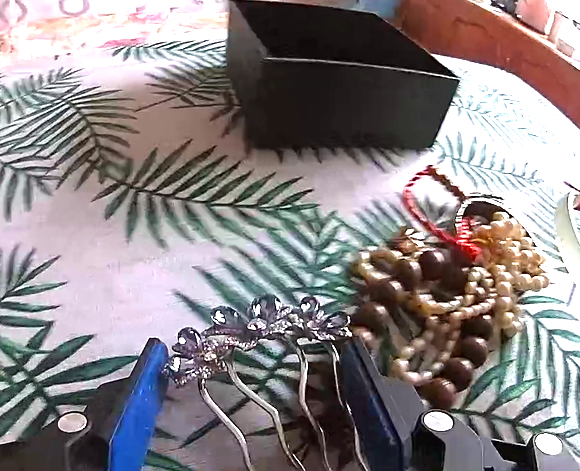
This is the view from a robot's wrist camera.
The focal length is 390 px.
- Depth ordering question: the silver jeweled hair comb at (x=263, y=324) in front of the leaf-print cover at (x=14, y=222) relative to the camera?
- Yep.
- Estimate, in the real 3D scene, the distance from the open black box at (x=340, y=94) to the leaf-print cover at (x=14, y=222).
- Roughly 182 mm.
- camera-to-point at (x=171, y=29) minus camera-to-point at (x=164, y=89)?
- 842 mm.
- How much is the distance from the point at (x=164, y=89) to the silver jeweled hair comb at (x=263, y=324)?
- Around 201 mm, point to point.
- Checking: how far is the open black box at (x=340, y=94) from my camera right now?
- It's roughly 204 mm from the lens.
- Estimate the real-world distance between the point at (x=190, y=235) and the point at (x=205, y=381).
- 69 mm or so.
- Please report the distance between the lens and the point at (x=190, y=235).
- Estimated at 172 mm.
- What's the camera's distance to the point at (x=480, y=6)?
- Close to 1301 mm.
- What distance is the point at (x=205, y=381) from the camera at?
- Close to 128 mm.
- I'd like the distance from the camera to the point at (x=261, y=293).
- It's about 157 mm away.
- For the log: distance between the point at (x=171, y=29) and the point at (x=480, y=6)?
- Estimated: 1233 mm.
